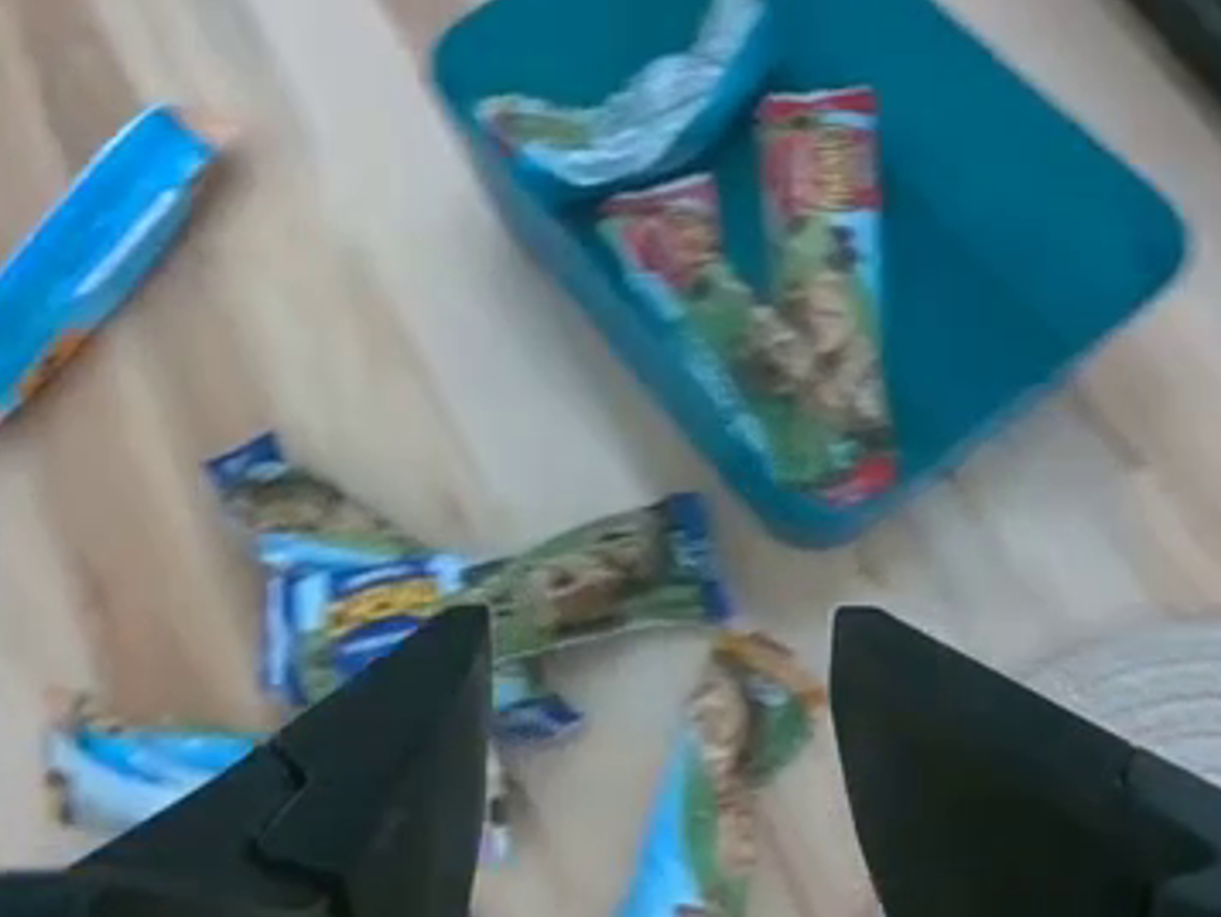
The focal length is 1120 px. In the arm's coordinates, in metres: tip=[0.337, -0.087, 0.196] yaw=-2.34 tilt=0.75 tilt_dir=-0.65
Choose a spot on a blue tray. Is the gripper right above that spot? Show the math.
Blue tray: at (1027, 230)
Spot straight below the gripper: (679, 807)
Error right in the image ≈ 0.107 m
Error up in the image ≈ 0.160 m
Image right, in the arm's axes = (cos(yaw), sin(yaw)) = (cos(-2.34), sin(-2.34)) = (-0.696, -0.718)
Image up, in the arm's axes = (-sin(yaw), cos(yaw)) = (0.718, -0.696)
Move = error right × image right + error up × image up = 0.107 × (-0.696, -0.718) + 0.160 × (0.718, -0.696) = (0.040, -0.188) m
Goal = tip + move = (0.337, -0.087) + (0.040, -0.188) = (0.377, -0.275) m
Length of the move = √(0.040² + (-0.188)²) = 0.192 m
Lined up (within 0.02 m)? 0.192 ≥ 0.02, so no
